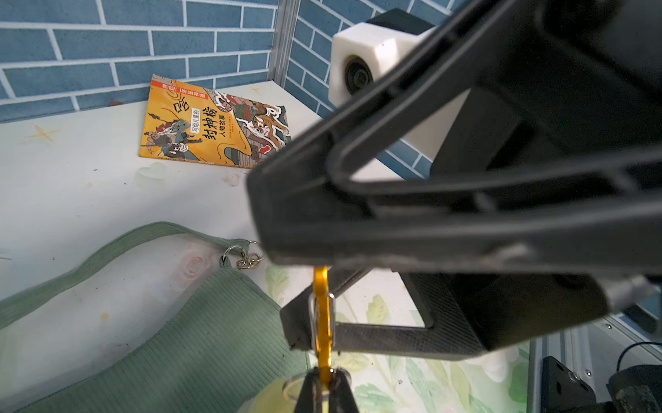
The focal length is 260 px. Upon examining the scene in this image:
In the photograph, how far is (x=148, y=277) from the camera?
0.26 m

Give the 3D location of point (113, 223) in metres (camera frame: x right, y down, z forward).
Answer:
(-0.242, 0.018, 0.283)

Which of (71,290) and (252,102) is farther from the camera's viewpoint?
(252,102)

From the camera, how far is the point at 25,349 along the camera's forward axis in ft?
0.63

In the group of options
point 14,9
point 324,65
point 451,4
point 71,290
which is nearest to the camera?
point 71,290

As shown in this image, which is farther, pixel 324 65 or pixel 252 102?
pixel 324 65

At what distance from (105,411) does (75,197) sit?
22.1 cm

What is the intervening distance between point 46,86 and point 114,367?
15.11 inches

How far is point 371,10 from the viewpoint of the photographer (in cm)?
53.1

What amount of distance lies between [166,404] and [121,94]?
455mm

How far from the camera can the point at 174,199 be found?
1.082 ft

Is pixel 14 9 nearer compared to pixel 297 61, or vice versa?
pixel 14 9

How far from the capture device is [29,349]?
0.19 m

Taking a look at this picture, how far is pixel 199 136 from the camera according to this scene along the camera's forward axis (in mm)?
409

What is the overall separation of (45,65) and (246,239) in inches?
13.56

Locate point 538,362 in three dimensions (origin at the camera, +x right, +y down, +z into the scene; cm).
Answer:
(29.8, 21.1, 36.4)

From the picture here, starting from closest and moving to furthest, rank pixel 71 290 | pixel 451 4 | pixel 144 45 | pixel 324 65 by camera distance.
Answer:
pixel 71 290
pixel 144 45
pixel 451 4
pixel 324 65

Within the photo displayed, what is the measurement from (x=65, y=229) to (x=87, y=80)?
0.25 meters

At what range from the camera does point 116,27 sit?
1.285 ft

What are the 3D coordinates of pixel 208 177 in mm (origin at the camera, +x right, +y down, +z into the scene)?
(-176, -38, 375)

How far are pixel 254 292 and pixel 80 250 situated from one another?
0.18 m

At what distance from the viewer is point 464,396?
0.29m

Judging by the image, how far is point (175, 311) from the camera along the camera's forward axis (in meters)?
0.25
